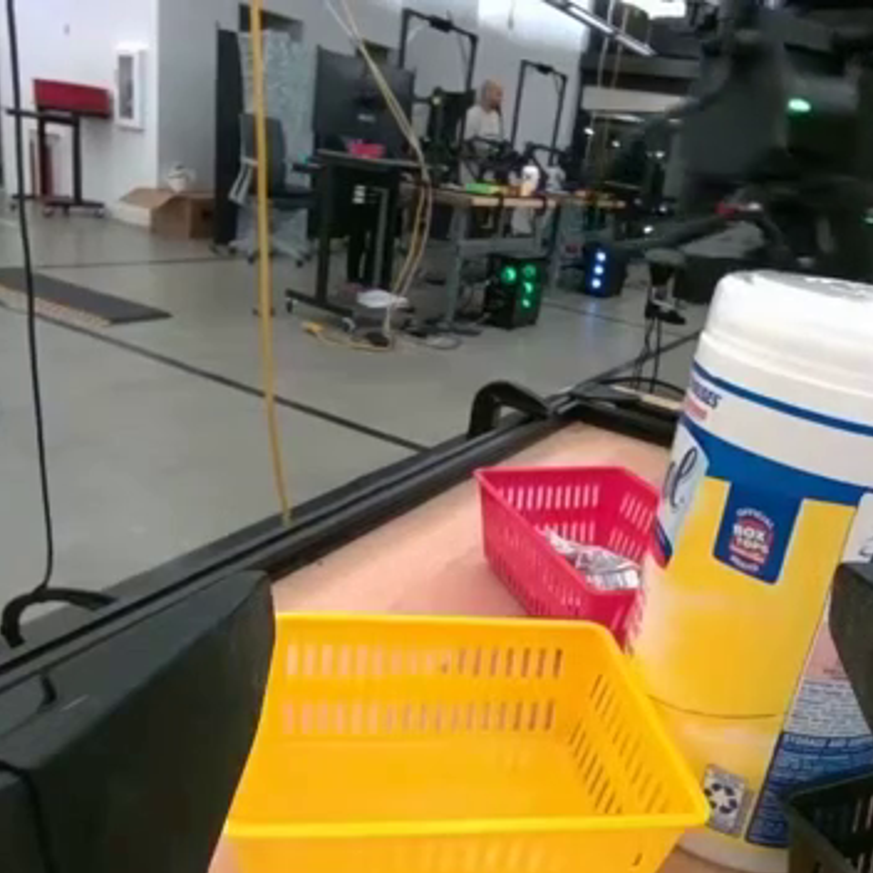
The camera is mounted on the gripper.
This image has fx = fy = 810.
* **the round white lidded tub @ (832, 546) along-axis offset from the jaw tips:** 13.6 cm
* **left or right from the gripper to the round white lidded tub @ (832, 546):** Right
